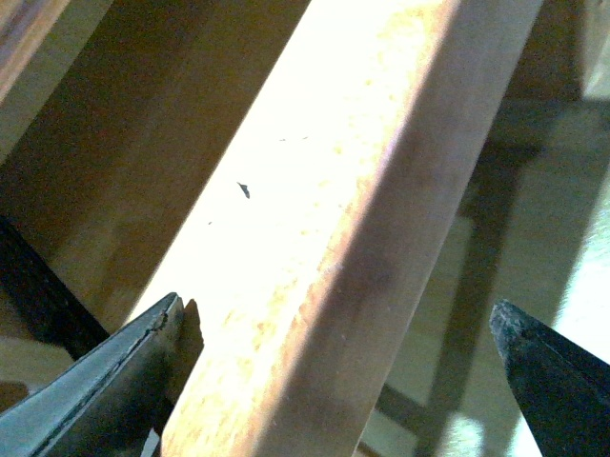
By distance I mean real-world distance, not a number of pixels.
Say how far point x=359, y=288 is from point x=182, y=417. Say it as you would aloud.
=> two inches
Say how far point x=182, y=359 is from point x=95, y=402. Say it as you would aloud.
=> one inch
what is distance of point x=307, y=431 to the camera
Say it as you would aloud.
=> three inches
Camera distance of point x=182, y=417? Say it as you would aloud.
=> three inches
